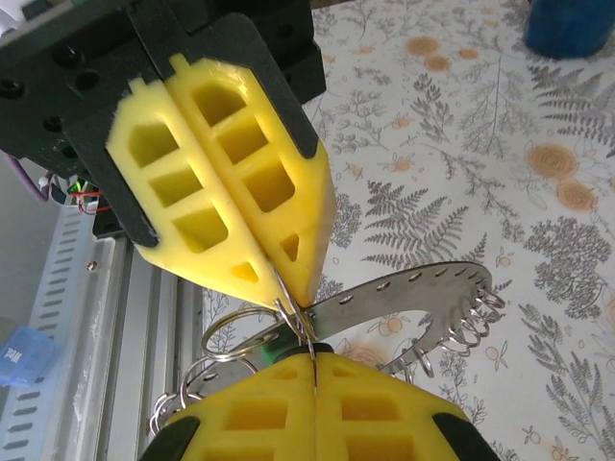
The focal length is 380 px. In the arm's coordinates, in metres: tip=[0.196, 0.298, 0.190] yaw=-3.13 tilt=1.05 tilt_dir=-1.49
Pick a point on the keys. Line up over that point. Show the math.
Keys: pixel (274, 351)
Going straight down, the gripper lands at: (347, 442)
Error right in the picture: about -0.014 m
Error up in the picture: about 0.010 m
Picture right, in the arm's axes = (cos(yaw), sin(yaw)) = (cos(-3.13), sin(-3.13)) = (-1.000, -0.012)
Picture up, in the arm's axes = (-sin(yaw), cos(yaw)) = (0.012, -1.000)
Move = error right * picture right + error up * picture up = -0.014 * (-1.000, -0.012) + 0.010 * (0.012, -1.000) = (0.014, -0.010) m
Goal = tip + move = (0.196, 0.298) + (0.014, -0.010) = (0.210, 0.288) m
Distance to move = sqrt(0.014^2 + (-0.010)^2) = 0.017 m
Lined up to begin with (within 0.02 m)? 0.017 < 0.02, so yes
